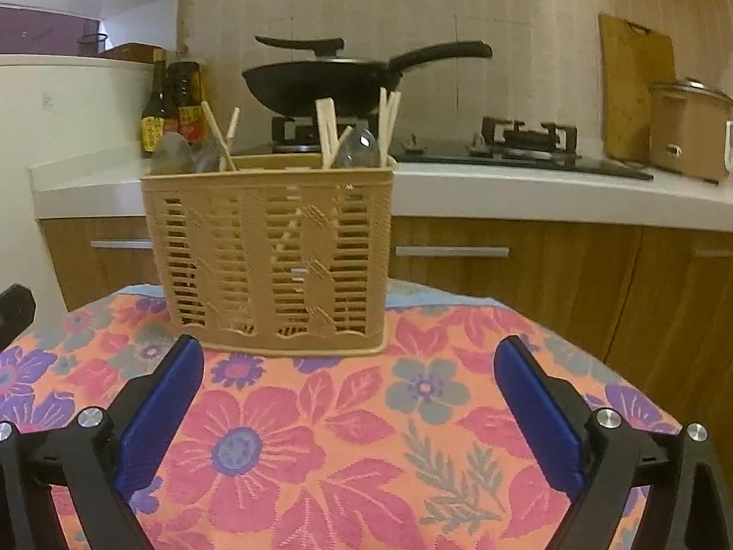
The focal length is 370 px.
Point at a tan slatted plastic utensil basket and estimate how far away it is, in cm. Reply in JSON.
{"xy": [272, 256], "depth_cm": 24.8}
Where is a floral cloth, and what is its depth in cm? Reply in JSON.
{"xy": [381, 491], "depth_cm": 16.3}
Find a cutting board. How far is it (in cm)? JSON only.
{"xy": [636, 55], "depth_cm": 75.4}
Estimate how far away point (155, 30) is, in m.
0.873
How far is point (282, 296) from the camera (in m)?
0.259
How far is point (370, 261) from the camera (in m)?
0.252
